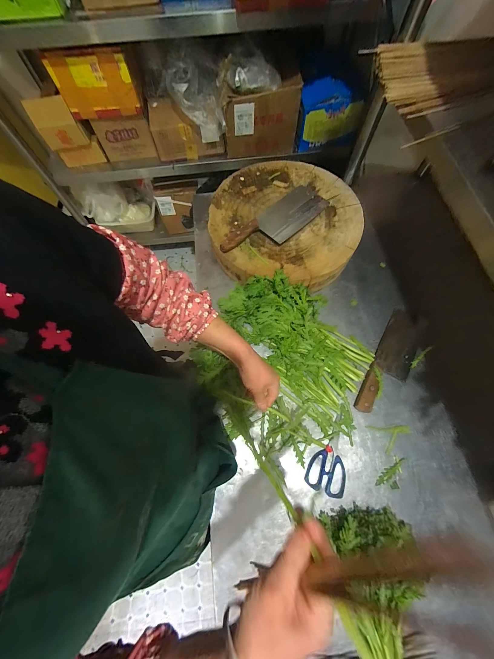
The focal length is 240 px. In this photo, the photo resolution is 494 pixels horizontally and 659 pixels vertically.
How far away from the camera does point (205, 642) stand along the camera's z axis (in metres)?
0.233

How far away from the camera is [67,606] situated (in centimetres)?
17.4

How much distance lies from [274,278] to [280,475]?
425 millimetres

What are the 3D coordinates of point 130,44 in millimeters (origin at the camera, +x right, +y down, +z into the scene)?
(-375, -922, 780)

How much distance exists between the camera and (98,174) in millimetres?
1121

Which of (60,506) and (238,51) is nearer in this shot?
(60,506)

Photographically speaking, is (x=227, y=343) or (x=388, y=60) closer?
(x=227, y=343)

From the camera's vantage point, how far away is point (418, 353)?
0.583 meters

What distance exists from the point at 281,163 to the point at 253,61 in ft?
1.665

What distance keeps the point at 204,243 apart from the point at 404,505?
790 millimetres

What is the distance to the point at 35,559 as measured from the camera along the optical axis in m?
0.157

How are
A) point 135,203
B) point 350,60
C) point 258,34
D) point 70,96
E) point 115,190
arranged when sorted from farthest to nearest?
1. point 135,203
2. point 115,190
3. point 350,60
4. point 70,96
5. point 258,34

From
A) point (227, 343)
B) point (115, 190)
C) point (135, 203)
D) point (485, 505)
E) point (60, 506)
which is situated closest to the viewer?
point (60, 506)

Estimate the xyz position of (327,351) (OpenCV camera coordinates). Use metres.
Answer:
(0.193, 0.052, 0.577)

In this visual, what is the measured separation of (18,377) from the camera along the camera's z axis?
16.7cm

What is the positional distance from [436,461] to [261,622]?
48.7cm

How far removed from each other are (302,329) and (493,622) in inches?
24.42

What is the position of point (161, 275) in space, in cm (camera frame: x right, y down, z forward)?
(-13.3, -8.4, 37.6)

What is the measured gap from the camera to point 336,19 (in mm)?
798

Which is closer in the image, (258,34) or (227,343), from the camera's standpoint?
(227,343)

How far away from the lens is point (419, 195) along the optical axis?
0.779 m

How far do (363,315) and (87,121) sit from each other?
1273 mm

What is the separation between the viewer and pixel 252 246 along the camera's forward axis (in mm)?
621
